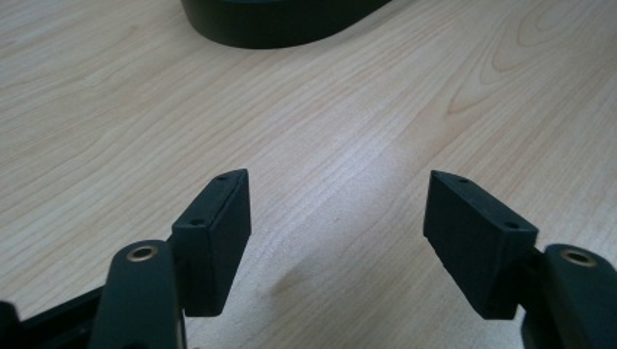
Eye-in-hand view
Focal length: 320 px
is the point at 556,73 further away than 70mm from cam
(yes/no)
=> Yes.
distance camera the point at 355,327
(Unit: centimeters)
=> 11.0cm.
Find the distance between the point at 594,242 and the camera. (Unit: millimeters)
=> 120mm.
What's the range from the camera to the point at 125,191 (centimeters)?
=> 15.1cm.
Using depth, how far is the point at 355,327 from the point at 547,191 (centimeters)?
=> 10.0cm.
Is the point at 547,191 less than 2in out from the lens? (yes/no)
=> No.
